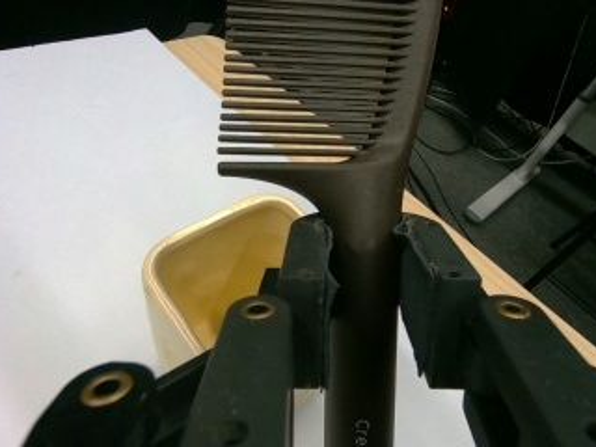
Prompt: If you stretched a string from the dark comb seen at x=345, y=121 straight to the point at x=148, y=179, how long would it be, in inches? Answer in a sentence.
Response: It's about 11.2in.

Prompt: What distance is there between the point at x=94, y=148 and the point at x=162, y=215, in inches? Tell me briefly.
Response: Straight line: 3.7in.

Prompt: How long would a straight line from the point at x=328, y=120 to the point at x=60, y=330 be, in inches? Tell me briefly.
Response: About 9.4in apart.

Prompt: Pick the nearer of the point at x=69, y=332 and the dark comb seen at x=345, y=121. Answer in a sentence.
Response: The dark comb seen at x=345, y=121 is nearer the lens.

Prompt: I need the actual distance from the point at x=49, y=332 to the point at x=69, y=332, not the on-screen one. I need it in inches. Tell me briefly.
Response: About 0.4in.

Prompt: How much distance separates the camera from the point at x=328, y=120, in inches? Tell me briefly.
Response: Roughly 3.7in from the viewpoint.

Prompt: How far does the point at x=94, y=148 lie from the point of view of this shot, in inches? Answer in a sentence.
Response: It's roughly 14.0in from the lens.

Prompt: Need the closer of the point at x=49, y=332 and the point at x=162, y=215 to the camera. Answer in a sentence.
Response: It looks like the point at x=49, y=332 is nearer.

